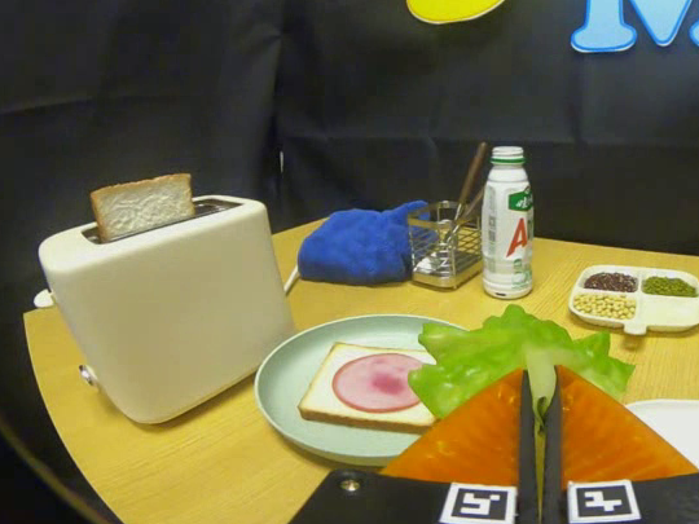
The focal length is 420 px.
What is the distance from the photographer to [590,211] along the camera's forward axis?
0.632 m

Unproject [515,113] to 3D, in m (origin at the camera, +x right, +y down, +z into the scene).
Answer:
(0.283, -0.307, 0.671)

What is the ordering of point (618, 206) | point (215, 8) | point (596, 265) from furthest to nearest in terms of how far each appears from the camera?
point (215, 8), point (618, 206), point (596, 265)

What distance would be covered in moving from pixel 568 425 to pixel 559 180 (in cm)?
66.6

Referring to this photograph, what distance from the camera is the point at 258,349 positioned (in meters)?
0.396

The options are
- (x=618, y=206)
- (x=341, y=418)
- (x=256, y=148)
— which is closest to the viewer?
(x=341, y=418)

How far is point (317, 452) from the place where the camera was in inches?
10.41

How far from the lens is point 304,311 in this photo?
21.57 inches

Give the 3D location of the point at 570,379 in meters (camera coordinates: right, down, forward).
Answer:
(0.071, 0.050, 0.128)

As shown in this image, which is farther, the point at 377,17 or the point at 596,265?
the point at 377,17

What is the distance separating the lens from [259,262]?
1.258 feet

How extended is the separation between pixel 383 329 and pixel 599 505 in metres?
0.379

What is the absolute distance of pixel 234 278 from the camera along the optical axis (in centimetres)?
36.4

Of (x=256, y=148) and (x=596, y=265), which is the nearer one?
(x=596, y=265)

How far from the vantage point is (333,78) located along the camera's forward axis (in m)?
0.966

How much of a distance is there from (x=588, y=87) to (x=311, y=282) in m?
0.574

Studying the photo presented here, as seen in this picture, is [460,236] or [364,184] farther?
[364,184]

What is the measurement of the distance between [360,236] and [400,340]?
0.749ft

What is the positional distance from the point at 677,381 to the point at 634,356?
58 mm

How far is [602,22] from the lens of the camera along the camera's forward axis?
50.0cm

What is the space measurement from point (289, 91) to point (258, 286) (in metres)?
0.899

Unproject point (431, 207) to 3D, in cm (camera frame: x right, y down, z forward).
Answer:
(11.6, -8.8, 59.0)

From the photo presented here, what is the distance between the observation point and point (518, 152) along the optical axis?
0.448 metres
